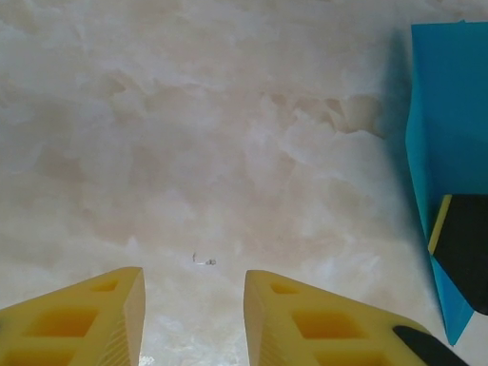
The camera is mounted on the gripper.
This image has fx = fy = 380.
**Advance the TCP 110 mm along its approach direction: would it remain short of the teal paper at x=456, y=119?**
yes

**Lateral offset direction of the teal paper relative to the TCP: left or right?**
right

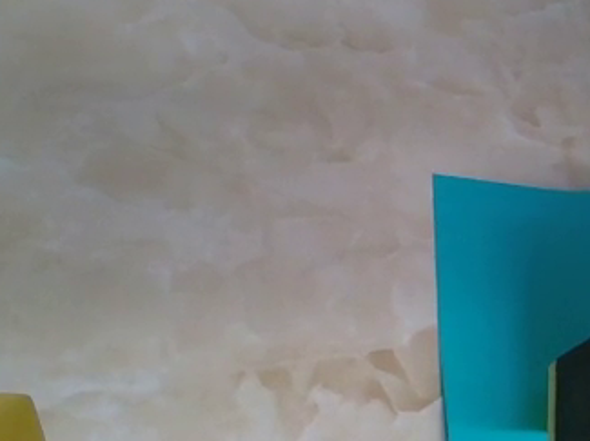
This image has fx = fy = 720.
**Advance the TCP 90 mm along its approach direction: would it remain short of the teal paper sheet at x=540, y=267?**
yes

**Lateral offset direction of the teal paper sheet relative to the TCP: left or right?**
right

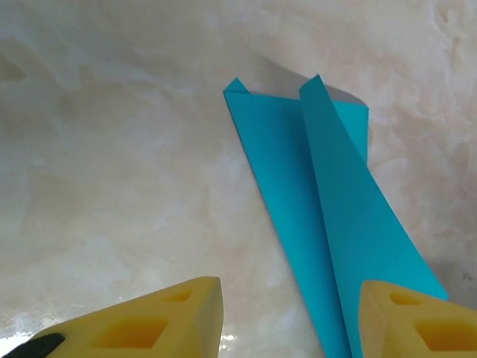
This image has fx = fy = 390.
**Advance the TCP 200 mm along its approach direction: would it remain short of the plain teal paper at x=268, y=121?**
no

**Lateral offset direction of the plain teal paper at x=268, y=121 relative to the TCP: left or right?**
left

